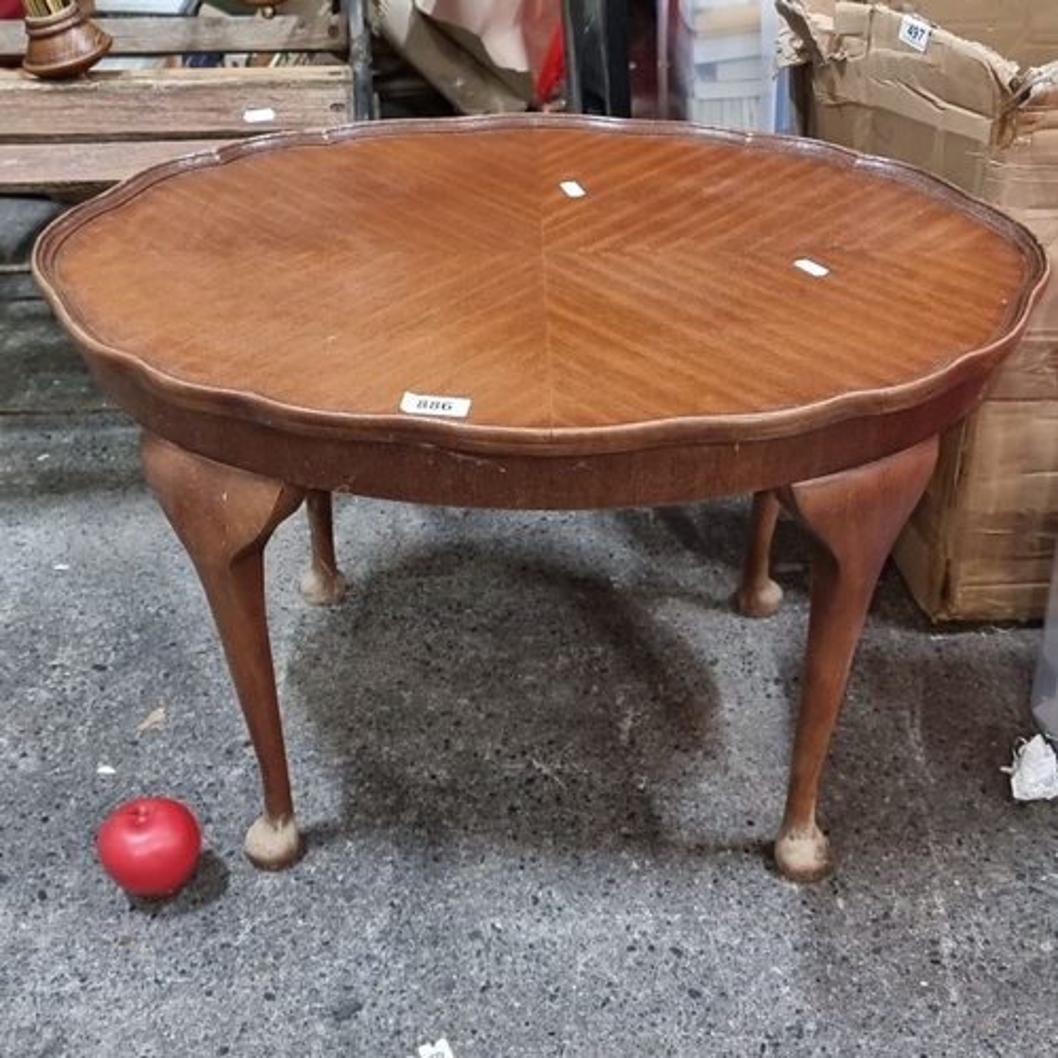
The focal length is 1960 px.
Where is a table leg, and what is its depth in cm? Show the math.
Position in the image: (838, 616)
Edges: (788, 874), (872, 464)
Span in the image = √((872 − 788)² + (874 − 464)²) = 419 px
True span ≈ 31.5 cm
Distance from the camera = focal length × true span / span in the image = 1960 × 31.5 / 419 = 147.4 cm
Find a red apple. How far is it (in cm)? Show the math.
Position in the image: (149, 847)
Edges: (102, 864), (197, 830)
Span in the image = √((197 − 102)² + (864 − 830)²) = 101 px
True span ≈ 8.3 cm
Distance from the camera = focal length × true span / span in the image = 1960 × 8.3 / 101 = 161.1 cm
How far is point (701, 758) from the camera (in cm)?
181.1
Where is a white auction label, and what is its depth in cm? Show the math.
Position in the image: (434, 405)
Edges: (400, 403), (468, 409)
Span in the image = √((468 − 400)² + (409 − 403)²) = 68 px
True span ≈ 4.7 cm
Distance from the camera = focal length × true span / span in the image = 1960 × 4.7 / 68 = 135.5 cm
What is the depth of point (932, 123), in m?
1.807
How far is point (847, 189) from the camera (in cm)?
169.5
